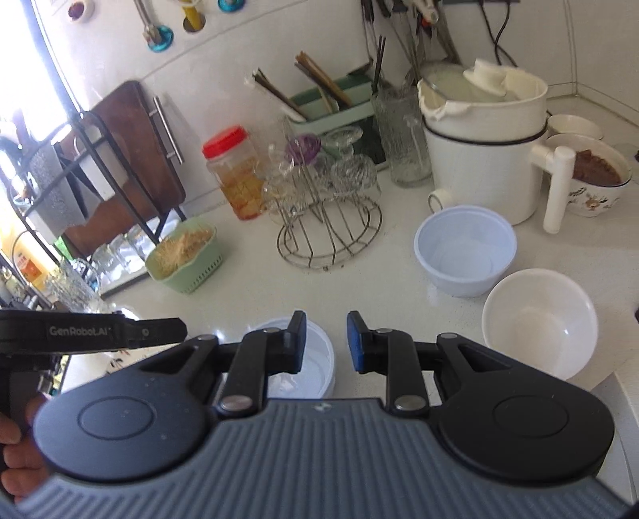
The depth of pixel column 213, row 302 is 16.9 inches.
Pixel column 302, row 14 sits 16.9 inches from the camera.
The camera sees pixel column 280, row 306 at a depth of 15.0 inches.
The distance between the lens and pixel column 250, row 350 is 3.1 inches.
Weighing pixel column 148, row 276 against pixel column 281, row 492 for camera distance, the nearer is pixel column 281, row 492.
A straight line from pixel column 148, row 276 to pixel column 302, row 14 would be 24.1 inches long.
